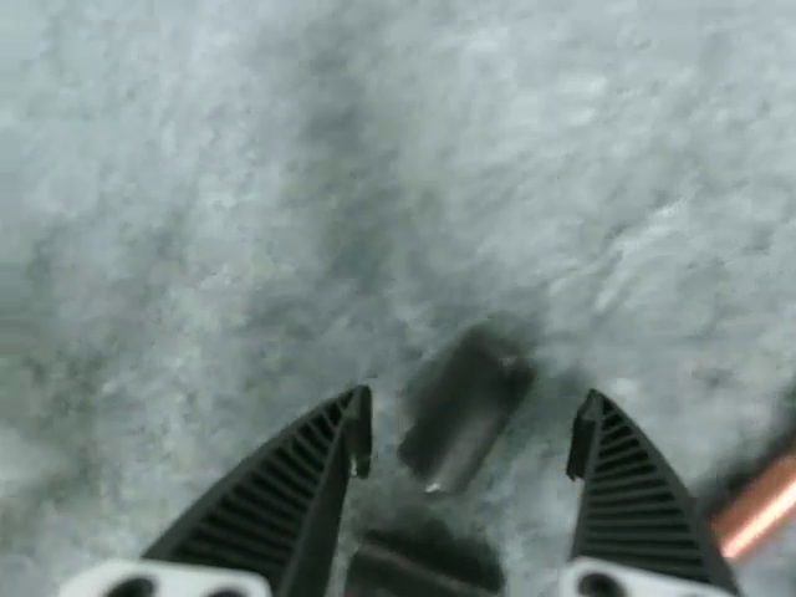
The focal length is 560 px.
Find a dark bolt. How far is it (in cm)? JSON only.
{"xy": [463, 396], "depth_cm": 12.1}
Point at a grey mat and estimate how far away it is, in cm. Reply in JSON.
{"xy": [188, 187], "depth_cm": 17.6}
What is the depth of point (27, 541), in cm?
18.3
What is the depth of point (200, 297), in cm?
16.9
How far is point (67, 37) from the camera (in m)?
0.207
